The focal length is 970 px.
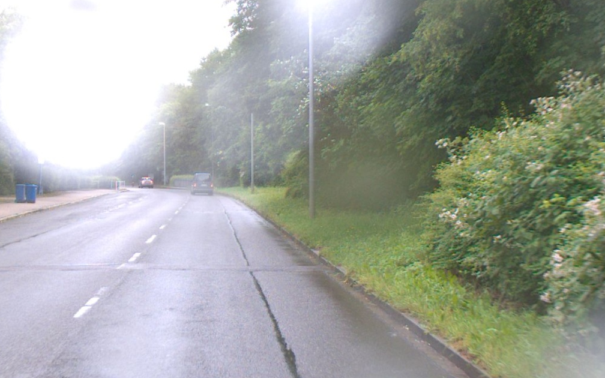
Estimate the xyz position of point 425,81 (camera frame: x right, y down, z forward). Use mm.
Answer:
(2545, -2138, 20289)

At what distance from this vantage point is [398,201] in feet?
88.4

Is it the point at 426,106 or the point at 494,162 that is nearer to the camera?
the point at 494,162

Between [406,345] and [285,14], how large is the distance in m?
25.7

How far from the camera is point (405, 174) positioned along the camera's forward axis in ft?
89.1

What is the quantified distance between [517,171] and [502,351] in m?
3.15

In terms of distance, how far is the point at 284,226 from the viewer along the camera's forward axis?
28.5 meters

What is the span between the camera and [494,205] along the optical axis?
933 centimetres

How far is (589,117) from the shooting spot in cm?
921

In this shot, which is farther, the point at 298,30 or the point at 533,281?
the point at 298,30

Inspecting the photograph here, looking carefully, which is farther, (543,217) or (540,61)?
(540,61)

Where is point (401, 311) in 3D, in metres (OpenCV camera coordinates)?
(1.11, 1.31, 10.98)

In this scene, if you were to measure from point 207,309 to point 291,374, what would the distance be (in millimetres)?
3591

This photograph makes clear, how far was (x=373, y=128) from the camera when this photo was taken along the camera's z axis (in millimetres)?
27718

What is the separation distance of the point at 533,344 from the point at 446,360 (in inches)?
47.6

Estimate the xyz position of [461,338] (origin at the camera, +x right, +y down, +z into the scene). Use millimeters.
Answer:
(1405, 1261, 8742)

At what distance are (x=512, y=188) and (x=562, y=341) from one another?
2.40m

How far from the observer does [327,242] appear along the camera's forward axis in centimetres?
2035

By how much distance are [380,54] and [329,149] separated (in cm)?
438

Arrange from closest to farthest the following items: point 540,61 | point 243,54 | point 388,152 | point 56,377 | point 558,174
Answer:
point 56,377
point 558,174
point 540,61
point 388,152
point 243,54

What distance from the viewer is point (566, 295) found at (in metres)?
7.27

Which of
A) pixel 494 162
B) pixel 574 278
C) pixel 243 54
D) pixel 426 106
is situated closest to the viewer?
pixel 574 278

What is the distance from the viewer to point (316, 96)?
29.3 metres
